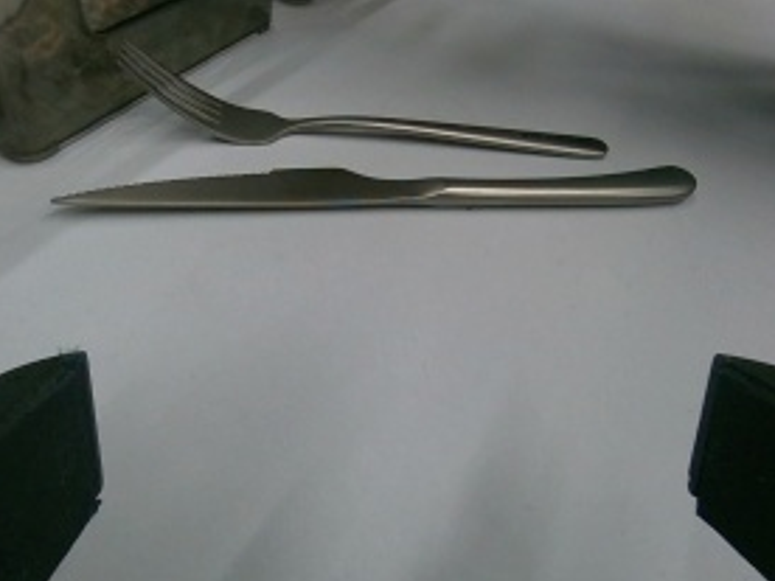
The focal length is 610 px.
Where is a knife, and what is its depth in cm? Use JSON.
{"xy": [307, 186], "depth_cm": 21.4}
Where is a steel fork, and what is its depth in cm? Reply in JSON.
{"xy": [237, 124], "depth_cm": 23.3}
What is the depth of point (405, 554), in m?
0.140
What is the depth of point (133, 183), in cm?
21.0
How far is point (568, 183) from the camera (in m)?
0.228
